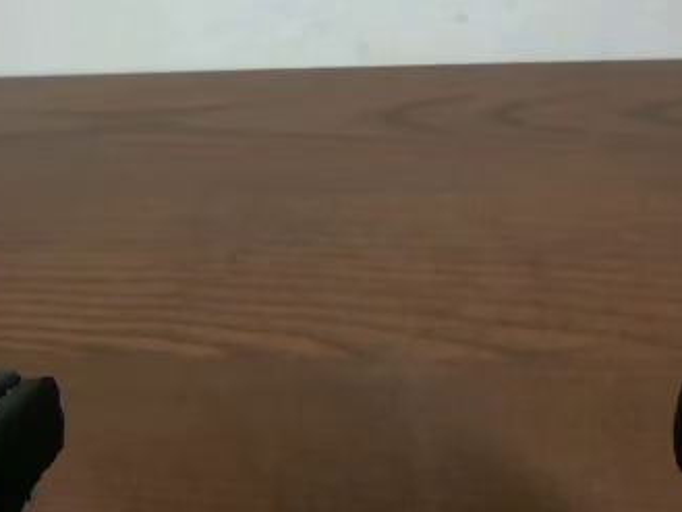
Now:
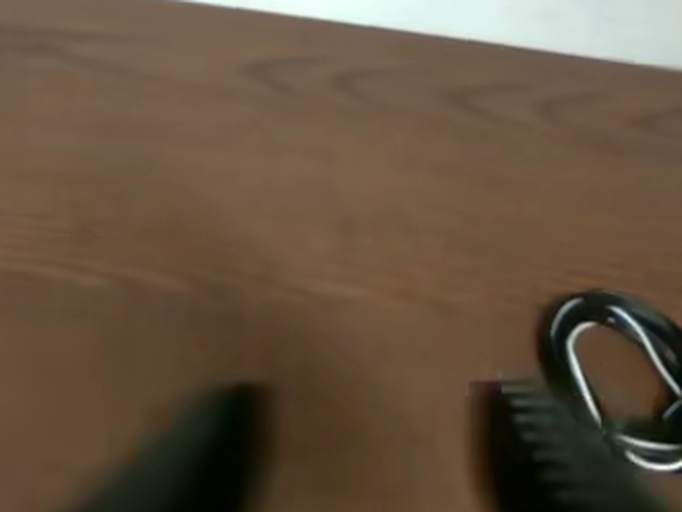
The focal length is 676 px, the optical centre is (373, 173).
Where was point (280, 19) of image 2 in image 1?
[413, 69]
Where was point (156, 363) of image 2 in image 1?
[283, 456]
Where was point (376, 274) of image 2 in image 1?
[594, 314]
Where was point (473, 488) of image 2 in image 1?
out of view
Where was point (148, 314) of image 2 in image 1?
[270, 388]
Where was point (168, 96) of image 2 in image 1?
[291, 149]
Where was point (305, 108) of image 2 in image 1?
[456, 142]
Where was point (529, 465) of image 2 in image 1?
on the gripper
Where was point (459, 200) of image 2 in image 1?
out of view
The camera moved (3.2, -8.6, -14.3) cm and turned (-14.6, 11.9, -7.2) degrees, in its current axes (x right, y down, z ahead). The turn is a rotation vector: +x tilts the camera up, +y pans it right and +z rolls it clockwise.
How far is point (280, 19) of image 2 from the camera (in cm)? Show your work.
Match in image 1: (413, 69)
Lens distortion: small
Without the rotation = (413, 69) rotated by (14.6, -11.9, 7.2) degrees = (295, -123)
Shift in y = -123 − 19 = -142 px
Pixels from centre = -123 − 173 = -296 px
Depth = (focal length × move down − pixels from centre × move ahead) ÷ shift = (676 × (-8.6) − (-296) × (-14.3)) ÷ (-142) = (-5813.6 − 4232.8) ÷ (-142) = -10046.4 ÷ (-142) = 70.7 cm
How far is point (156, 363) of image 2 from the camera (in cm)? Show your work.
Match in image 1: (283, 456)
Lens distortion: small
Without the rotation = (283, 456) rotated by (14.6, -11.9, 7.2) degrees = (121, 257)
Shift in y = 257 − 363 = -106 px
Pixels from centre = 257 − 173 = 84 px
Depth = (focal length × move down − pixels from centre × move ahead) ÷ shift = (676 × (-8.6) − 84 × (-14.3)) ÷ (-106) = (-5813.6 − (-1201.2)) ÷ (-106) = -4612.4 ÷ (-106) = 43.5 cm
